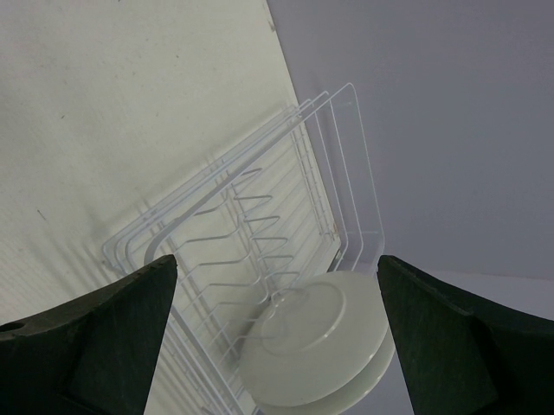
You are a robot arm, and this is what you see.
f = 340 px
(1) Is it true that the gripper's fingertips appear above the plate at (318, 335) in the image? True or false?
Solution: True.
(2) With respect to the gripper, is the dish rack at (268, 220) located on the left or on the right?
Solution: Left, as far as I can tell.
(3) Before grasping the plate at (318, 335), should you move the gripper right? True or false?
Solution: true
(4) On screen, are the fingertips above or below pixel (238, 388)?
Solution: In the image, the fingertips are above pixel (238, 388).
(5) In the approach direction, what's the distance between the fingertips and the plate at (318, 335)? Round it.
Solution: 6 centimeters along the approach axis.
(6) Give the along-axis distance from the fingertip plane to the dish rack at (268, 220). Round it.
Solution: Roughly 25 centimeters ahead of the tips.
